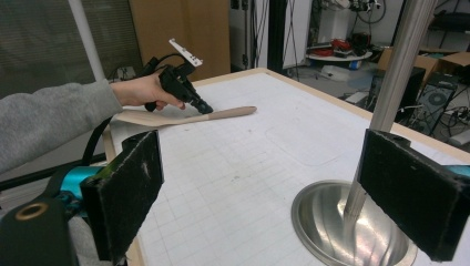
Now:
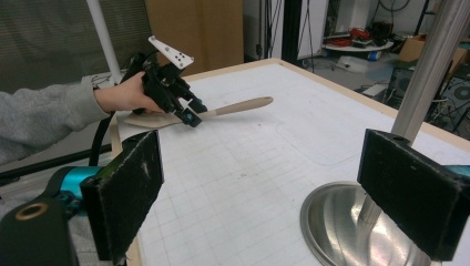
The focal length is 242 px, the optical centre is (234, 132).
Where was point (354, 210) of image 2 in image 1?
[339, 204]
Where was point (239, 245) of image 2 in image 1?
[236, 241]
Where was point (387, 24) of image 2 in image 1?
[365, 36]
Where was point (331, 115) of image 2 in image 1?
[317, 120]
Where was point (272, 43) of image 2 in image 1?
[258, 53]
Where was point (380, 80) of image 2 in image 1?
[361, 88]
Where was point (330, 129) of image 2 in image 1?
[316, 132]
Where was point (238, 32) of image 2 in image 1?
[225, 43]
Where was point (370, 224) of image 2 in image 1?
[355, 216]
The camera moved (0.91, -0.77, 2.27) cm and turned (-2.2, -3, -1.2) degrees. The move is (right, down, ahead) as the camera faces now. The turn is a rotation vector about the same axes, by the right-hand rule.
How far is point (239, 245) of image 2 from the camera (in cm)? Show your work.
Same point in image 1: (236, 241)
Lens distortion: small
Without the rotation = (236, 241) rotated by (2.2, 3, 1.2) degrees = (246, 230)
Parallax in y = 230 - 245 = -15 px
Pixels from centre = 230 - 132 = 98 px
Depth = (focal length * move down - pixels from centre * move ahead) / parallax = (242 * (-0.77) - 98 * 2.27) / (-15) = (-186.34 - 222.46) / (-15) = -408.8 / (-15) = 27.3 cm
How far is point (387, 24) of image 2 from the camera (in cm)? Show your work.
Same point in image 1: (365, 36)
Lens distortion: small
Without the rotation = (365, 36) rotated by (2.2, 3, 1.2) degrees = (386, 25)
Parallax in x = 386 - 387 = -1 px, too small to triangulate
Estimated depth ≈ 321.5 cm
